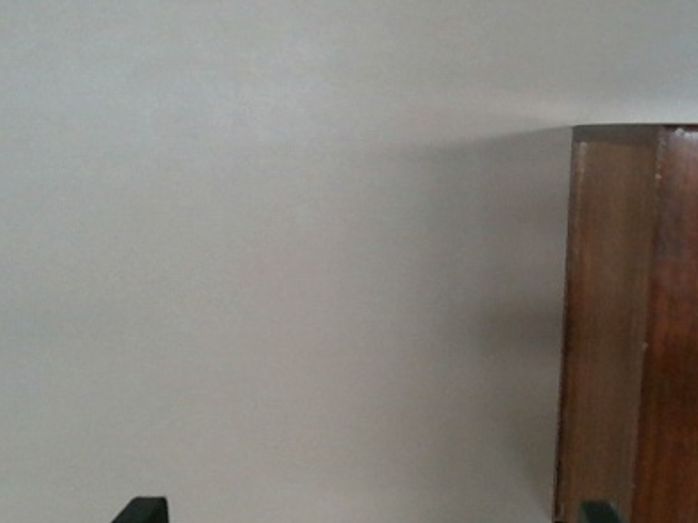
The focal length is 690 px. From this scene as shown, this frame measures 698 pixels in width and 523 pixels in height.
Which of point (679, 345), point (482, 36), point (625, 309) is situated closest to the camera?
point (679, 345)

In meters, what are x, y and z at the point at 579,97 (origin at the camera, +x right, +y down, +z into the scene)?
(0.180, -0.128, 0.526)

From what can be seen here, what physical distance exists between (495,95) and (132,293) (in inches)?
13.34

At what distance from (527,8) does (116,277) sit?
0.40 meters

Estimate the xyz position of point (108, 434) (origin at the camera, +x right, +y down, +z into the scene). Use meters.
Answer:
(-0.210, 0.152, 0.624)

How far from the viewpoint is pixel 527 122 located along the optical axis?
53.5 centimetres

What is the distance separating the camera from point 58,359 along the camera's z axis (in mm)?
616

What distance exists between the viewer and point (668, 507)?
360 mm

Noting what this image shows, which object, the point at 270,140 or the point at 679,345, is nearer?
the point at 679,345

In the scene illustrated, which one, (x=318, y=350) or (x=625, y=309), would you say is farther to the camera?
(x=318, y=350)

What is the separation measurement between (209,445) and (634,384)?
0.39 meters

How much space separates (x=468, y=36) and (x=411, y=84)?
5.7 centimetres

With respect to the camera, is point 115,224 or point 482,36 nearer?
point 482,36

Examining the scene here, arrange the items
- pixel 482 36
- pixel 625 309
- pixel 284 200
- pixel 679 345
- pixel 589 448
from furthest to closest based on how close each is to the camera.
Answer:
pixel 284 200, pixel 482 36, pixel 589 448, pixel 625 309, pixel 679 345

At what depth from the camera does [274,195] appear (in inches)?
22.39

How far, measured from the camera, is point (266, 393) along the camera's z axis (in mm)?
601

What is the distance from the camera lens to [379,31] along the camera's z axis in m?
0.54

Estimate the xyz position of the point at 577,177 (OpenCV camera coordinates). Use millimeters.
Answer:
(176, -65, 519)

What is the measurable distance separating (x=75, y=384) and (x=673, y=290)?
497 mm

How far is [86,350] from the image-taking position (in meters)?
0.61

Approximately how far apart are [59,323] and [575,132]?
45.5 cm

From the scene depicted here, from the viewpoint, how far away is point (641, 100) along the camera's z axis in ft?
1.71

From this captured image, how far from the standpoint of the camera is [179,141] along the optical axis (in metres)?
0.57
